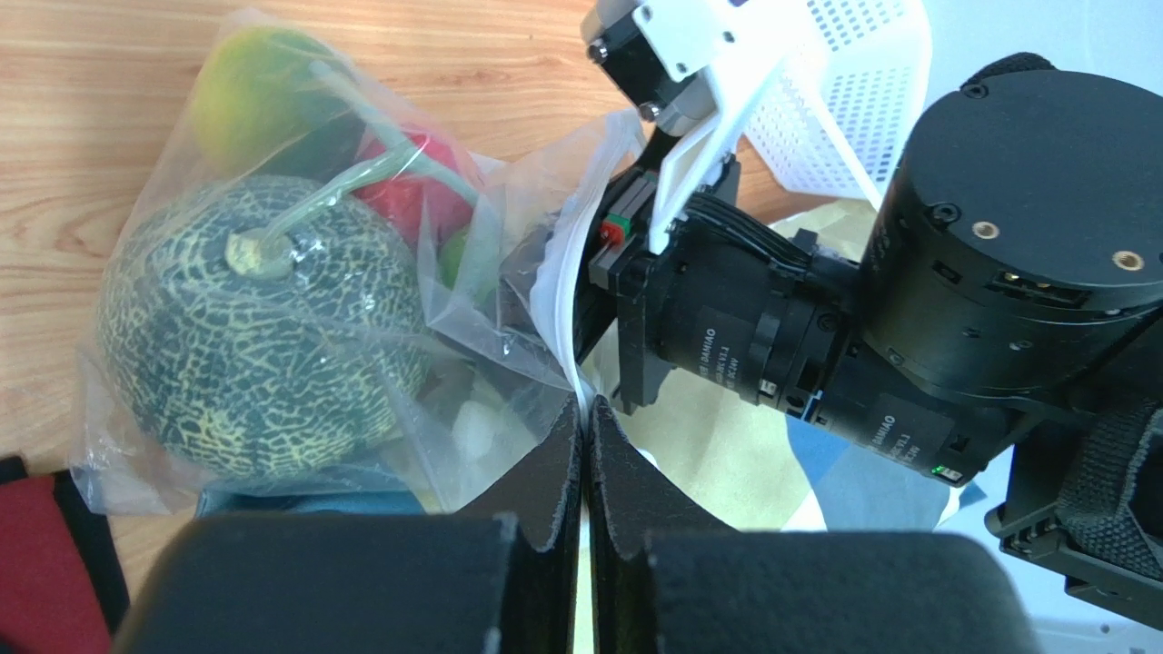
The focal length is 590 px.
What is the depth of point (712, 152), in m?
0.158
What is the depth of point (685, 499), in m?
0.084
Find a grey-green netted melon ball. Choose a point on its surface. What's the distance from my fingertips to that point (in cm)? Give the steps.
Where the fingertips would meet: at (586, 408), depth ≈ 14.9 cm
Grey-green netted melon ball: at (268, 366), depth ≈ 18.3 cm
Forward = object depth - fingertip depth = 18.3 - 14.9 = 3.4 cm
Right of the fingertips ≈ -10.0 cm
Down from the fingertips ≈ -0.8 cm
Straight-line distance = √(forward² + right² + down²) = √(3.4² + (-10.0)² + (-0.8)²) = 10.6 cm
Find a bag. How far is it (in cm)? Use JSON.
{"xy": [316, 360], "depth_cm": 18.9}
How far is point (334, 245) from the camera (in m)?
0.194
